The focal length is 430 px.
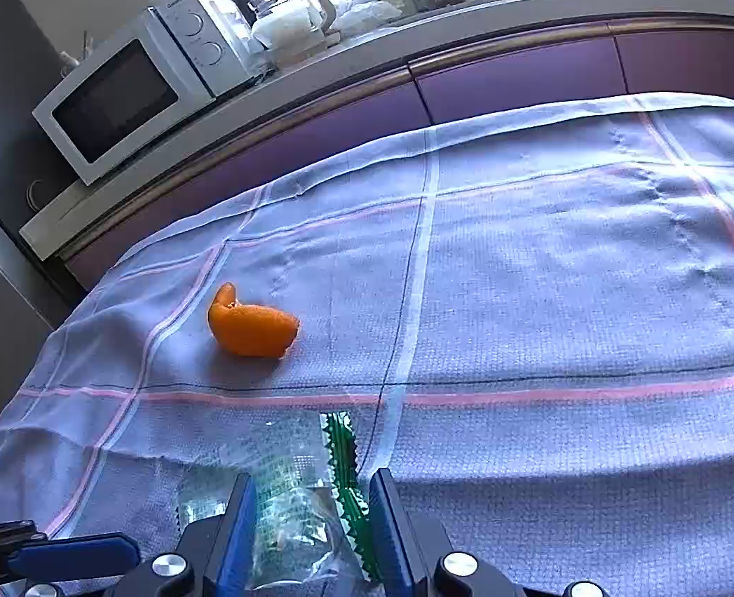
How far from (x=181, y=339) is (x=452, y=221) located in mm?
177

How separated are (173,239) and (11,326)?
1.963ft

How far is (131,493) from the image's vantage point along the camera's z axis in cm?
16.5

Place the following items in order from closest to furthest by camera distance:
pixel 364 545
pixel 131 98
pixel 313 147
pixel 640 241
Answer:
pixel 364 545 → pixel 640 241 → pixel 313 147 → pixel 131 98

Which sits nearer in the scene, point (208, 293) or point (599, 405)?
point (599, 405)

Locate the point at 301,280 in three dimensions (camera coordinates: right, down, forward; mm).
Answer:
(-38, -10, 249)

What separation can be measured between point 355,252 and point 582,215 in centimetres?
12.9

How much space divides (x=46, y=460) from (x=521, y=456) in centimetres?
27.2

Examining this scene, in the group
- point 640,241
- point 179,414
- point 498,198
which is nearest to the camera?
point 640,241

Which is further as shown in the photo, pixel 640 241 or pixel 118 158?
pixel 118 158

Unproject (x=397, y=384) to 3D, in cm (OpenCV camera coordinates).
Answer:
(1.2, 3.2, 16.0)

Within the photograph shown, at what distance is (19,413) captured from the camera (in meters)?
0.290

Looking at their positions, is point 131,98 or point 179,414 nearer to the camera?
point 179,414

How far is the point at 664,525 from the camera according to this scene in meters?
0.081

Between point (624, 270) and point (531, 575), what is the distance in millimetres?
127

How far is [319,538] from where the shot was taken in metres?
0.118

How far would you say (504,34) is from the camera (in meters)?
0.518

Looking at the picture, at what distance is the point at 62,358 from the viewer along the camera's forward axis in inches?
12.75

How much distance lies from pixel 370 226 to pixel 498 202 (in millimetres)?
80

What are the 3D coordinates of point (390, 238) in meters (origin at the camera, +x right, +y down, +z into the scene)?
(0.014, -0.035, 0.247)

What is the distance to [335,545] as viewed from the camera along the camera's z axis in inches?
4.56

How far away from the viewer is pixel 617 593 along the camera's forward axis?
0.243 ft

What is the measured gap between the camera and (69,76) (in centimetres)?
66.1
